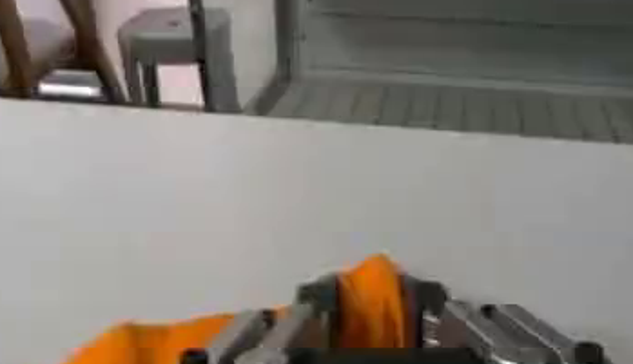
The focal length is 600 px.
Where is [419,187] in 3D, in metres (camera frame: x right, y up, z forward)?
(0.051, -0.003, 0.289)

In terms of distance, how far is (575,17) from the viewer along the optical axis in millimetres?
1225

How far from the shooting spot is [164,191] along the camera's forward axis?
11.72 inches

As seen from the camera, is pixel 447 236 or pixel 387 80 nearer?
pixel 447 236

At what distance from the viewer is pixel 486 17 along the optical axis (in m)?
1.276

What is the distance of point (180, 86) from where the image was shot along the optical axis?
173.8cm

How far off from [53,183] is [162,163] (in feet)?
0.174

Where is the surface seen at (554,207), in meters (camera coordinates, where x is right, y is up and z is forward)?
(0.110, -0.012, 0.270)

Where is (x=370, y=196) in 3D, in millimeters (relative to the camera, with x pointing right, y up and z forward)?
(26, -7, 284)

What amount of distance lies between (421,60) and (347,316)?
1.223 metres

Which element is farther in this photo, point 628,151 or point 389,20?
point 389,20

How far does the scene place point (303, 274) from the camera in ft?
0.793

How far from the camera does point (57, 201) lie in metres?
0.295

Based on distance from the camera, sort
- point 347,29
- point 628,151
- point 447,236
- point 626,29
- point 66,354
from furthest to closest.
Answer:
point 347,29 > point 626,29 > point 628,151 > point 447,236 > point 66,354

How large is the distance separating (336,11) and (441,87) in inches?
11.66

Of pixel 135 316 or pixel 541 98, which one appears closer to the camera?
pixel 135 316

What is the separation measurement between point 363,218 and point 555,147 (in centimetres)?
12.1

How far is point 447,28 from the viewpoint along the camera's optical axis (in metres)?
1.312

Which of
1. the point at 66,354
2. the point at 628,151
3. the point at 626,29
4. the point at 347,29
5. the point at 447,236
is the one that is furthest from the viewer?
the point at 347,29

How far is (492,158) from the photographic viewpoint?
308 millimetres

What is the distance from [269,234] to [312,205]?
1.10 inches

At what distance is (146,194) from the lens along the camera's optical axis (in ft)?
0.969

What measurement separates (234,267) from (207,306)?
0.077 ft
